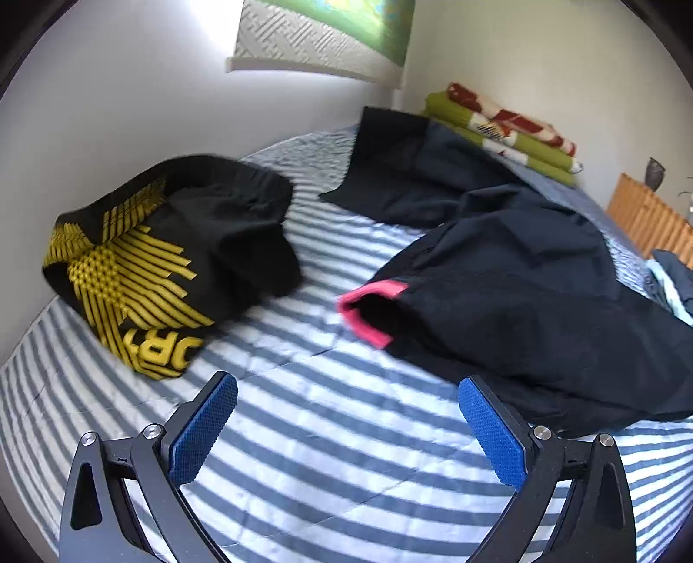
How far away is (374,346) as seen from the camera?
0.206m

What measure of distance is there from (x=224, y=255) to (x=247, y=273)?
0.080ft

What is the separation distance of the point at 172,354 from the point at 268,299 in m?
0.098

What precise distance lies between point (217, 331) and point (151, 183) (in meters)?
0.160

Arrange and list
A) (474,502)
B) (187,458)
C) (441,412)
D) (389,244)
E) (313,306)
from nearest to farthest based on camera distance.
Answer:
1. (187,458)
2. (474,502)
3. (441,412)
4. (313,306)
5. (389,244)

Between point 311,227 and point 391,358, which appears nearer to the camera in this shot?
point 391,358

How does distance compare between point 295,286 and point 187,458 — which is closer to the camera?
point 187,458

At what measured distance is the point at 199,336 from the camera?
0.610 ft

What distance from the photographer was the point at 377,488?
0.126 m

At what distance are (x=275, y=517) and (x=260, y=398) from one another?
3.30 inches

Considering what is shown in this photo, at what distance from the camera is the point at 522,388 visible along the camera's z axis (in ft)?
0.548

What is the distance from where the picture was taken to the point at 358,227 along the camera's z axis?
33.0 centimetres

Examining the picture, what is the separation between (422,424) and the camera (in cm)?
15.9

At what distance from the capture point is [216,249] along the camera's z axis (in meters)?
0.185

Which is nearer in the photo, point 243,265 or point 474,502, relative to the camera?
point 474,502

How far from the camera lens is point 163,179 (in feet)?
0.676

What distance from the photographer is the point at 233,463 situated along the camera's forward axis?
13.0cm

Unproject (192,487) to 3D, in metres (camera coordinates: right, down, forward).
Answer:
(-0.099, 0.129, 0.112)

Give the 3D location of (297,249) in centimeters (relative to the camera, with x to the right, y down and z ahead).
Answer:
(-5.3, -3.5, 28.8)

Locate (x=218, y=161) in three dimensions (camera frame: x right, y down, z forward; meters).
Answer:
(-0.125, -0.118, 0.224)

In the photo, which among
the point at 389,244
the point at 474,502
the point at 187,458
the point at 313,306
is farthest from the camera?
the point at 389,244

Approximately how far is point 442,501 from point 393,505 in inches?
1.25

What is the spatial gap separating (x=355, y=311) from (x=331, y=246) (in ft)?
0.327
